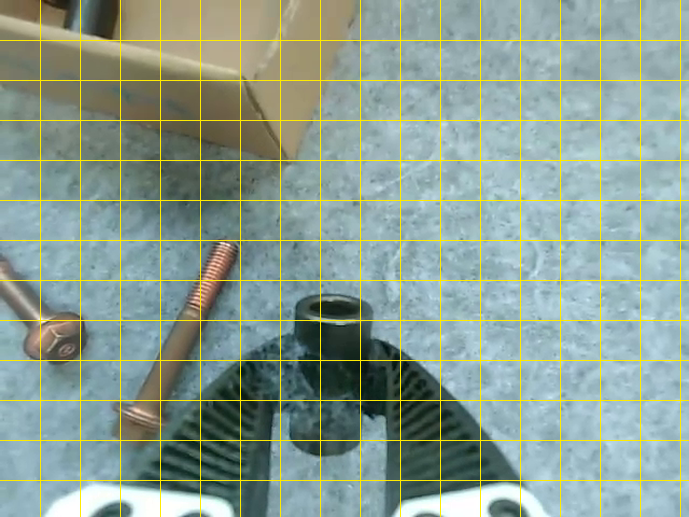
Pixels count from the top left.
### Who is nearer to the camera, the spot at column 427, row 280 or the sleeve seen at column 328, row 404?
sleeve seen at column 328, row 404

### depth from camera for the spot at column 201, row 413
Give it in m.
0.093

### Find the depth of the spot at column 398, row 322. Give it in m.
0.165

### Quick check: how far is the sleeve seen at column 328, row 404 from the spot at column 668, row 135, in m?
0.151

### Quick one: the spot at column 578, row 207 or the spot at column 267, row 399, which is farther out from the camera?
spot at column 578, row 207

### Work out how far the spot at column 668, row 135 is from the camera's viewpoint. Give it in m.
0.170

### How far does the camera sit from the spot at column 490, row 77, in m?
0.186

